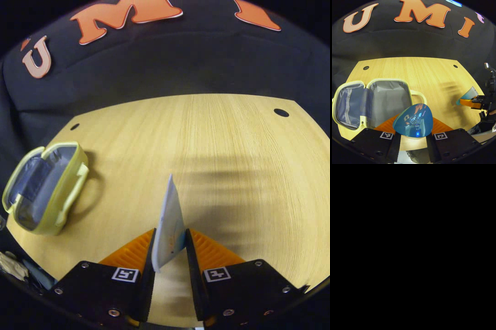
Q: Depth order question: does the thin white-and-blue tube at 168,220 come after pixel 252,142 going away from the camera?
A: No.
Q: What's the spatial distance between pixel 190,69 and the thin white-and-blue tube at 168,220? Reply in plain English.
A: Approximately 528 millimeters.
Q: How far is pixel 124,241 away from pixel 77,234? Reply in plain English.
A: Looks like 121 millimeters.
Q: Which is the far one, pixel 82,178 or pixel 103,73? Reply in plain English.
A: Pixel 103,73, it's more distant.
Q: From where this photo was taken, how far away is pixel 148,62? Reply in plain English.
A: Close to 393 millimeters.
